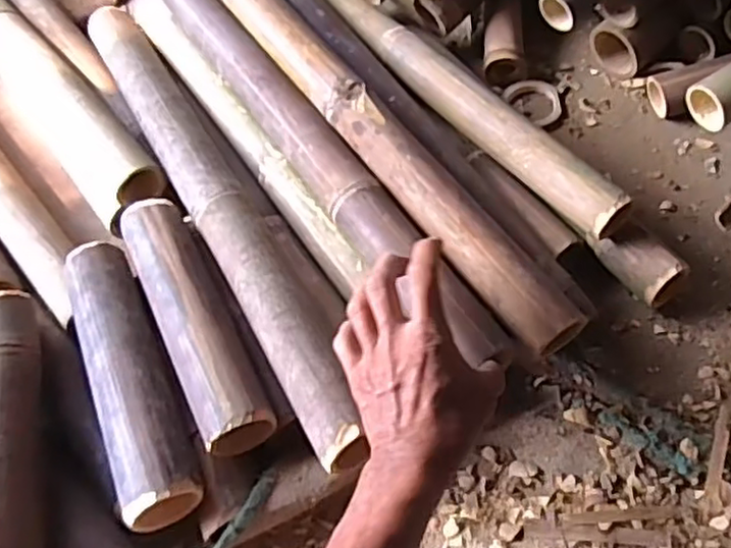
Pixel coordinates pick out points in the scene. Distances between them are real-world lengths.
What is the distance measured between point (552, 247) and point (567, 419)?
0.161 metres

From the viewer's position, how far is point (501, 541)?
0.571 meters

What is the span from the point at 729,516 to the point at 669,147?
39.3cm

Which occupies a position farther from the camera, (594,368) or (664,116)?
(664,116)

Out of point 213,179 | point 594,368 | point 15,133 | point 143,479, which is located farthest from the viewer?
point 15,133

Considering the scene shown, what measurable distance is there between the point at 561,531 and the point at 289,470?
232mm

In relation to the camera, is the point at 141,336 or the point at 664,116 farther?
the point at 664,116

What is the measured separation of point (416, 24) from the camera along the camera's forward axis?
0.864 m

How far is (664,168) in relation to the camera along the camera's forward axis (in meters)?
0.712

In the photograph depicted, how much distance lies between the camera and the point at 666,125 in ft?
2.411

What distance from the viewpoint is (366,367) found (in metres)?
0.508

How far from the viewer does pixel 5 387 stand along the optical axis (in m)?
0.620

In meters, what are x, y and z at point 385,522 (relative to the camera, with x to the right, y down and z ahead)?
(0.015, 0.147, 0.427)

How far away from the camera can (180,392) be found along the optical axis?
2.030 feet

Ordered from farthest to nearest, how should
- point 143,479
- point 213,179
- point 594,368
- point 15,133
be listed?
1. point 15,133
2. point 213,179
3. point 594,368
4. point 143,479

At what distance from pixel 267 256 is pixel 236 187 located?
3.73 inches

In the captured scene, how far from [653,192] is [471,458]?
0.349 m

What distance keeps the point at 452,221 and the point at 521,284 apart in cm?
8.5

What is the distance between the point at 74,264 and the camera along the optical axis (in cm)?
68.1

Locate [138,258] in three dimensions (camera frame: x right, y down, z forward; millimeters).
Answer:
(-212, -19, 677)

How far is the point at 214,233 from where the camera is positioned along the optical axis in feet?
2.185

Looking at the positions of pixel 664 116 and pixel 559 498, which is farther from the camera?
pixel 664 116

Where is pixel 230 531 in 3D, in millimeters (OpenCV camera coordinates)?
(-101, 199, 578)
